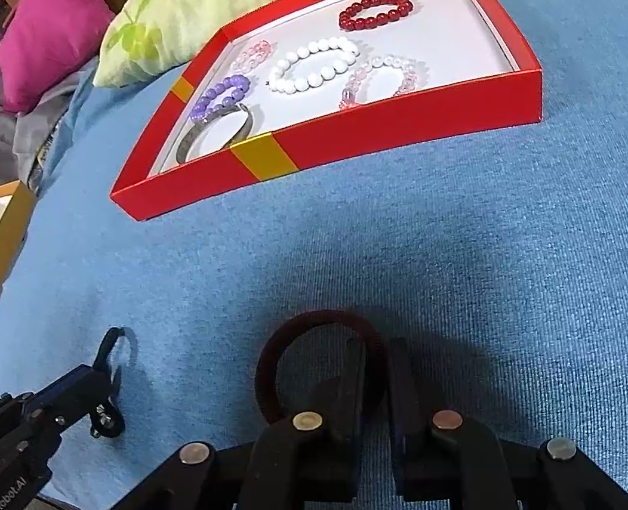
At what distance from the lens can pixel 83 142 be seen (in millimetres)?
524

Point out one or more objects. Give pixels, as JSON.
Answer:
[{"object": "dark red woven ring bracelet", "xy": [290, 334]}]

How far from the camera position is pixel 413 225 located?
0.143m

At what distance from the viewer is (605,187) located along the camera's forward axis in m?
0.110

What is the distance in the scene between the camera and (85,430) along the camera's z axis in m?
0.185

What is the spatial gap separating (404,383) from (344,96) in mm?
171

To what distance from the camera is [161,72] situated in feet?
1.542

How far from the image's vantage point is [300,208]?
0.176 m

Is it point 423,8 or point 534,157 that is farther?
point 423,8

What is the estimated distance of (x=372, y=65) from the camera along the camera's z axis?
0.211 meters

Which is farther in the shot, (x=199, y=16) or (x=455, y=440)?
(x=199, y=16)

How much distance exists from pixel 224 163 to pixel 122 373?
0.436 ft

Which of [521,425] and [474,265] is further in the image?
[474,265]

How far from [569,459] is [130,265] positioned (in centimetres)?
25.2

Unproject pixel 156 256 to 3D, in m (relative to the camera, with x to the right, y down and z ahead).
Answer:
(-0.100, 0.001, 0.217)

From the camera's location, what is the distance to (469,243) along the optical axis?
0.128 m

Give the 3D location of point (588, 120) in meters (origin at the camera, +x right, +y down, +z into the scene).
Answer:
(0.126, -0.064, 0.128)

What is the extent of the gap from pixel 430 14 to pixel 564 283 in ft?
0.759
